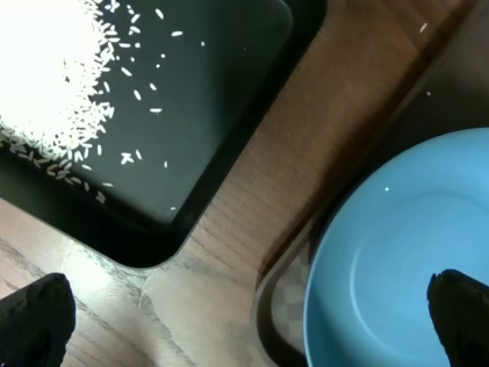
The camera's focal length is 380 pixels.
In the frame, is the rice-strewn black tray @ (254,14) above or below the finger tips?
above

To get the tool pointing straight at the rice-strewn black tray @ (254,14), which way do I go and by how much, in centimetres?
0.4 centimetres right, 5.0 centimetres up

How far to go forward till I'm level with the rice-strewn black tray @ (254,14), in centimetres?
around 17.3 centimetres

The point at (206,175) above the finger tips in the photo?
yes

